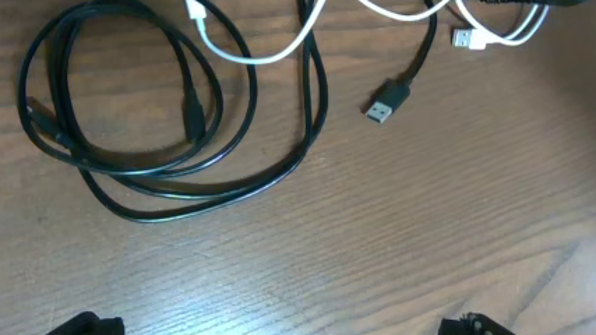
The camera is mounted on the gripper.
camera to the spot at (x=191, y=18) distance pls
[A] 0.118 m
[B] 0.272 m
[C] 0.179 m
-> B
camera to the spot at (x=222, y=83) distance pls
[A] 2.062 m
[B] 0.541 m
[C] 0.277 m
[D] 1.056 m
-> C
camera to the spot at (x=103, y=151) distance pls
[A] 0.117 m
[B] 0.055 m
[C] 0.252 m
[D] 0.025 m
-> C
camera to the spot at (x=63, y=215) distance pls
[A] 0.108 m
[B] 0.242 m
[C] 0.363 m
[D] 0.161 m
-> B
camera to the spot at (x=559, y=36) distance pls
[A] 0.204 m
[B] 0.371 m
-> B
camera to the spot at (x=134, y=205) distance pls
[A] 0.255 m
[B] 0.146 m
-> A
